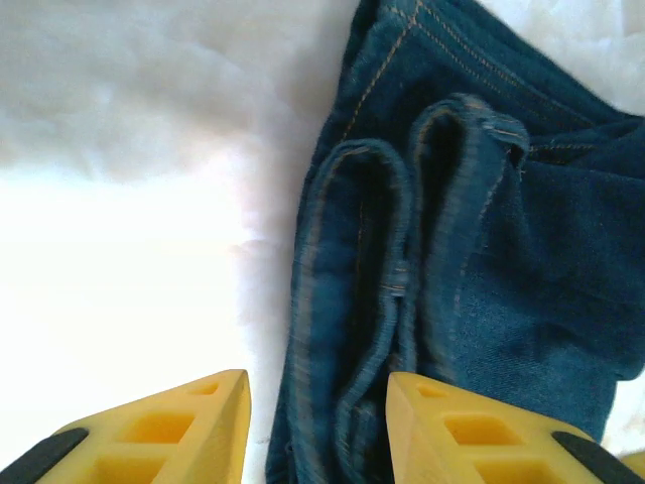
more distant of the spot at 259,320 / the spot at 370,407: the spot at 259,320
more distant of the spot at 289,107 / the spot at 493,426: the spot at 289,107
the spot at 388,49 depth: 162 mm
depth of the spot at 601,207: 179 mm
